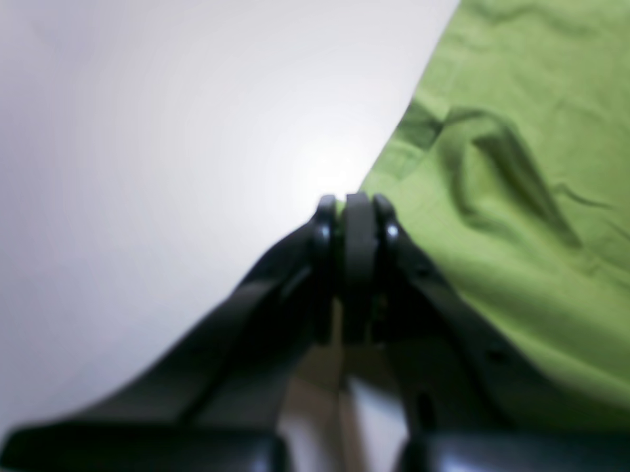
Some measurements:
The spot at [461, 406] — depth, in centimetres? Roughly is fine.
It's 6 centimetres away.
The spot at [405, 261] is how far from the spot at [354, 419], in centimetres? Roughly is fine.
Close to 7 centimetres.
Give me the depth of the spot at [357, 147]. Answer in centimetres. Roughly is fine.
Somewhere near 18 centimetres.
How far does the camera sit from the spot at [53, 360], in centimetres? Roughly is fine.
14 centimetres from the camera.
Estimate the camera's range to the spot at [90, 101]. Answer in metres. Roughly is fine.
Maybe 0.19 metres.
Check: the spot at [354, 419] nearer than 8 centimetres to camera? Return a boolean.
false
